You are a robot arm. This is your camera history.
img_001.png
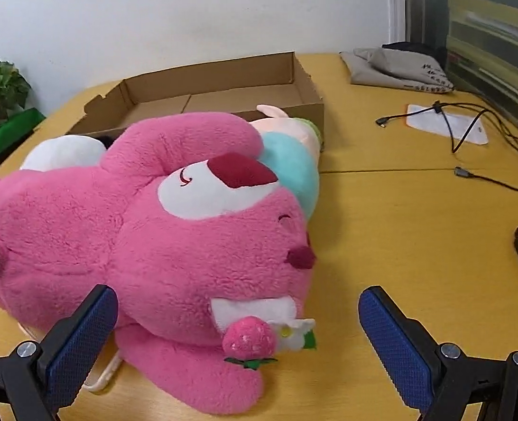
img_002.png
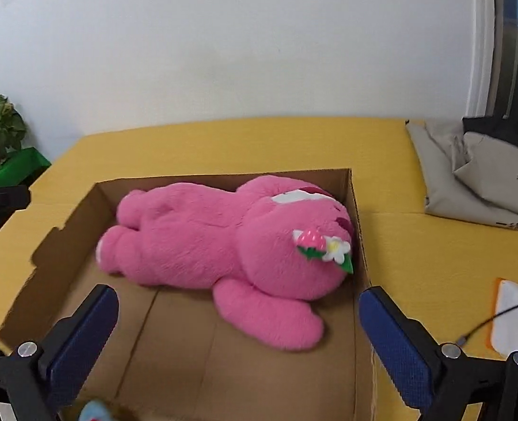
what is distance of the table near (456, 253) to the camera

~34.8 centimetres

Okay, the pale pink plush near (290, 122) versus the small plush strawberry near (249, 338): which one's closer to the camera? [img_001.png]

The small plush strawberry

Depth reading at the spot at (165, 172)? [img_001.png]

~20.9 centimetres

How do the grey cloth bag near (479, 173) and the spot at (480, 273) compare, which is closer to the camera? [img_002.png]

The spot at (480, 273)

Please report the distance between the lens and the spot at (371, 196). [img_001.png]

~33.7 centimetres

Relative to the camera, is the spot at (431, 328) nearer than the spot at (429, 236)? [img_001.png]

Yes

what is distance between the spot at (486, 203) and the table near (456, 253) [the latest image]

~13.2 centimetres

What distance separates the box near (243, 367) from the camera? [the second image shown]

~27.7 centimetres

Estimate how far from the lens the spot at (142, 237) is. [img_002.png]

~32.7 centimetres

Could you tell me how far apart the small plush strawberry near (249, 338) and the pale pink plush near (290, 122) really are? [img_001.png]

~24.9 centimetres

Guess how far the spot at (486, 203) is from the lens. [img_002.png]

~38.7 centimetres

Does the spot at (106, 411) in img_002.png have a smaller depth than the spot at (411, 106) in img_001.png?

Yes

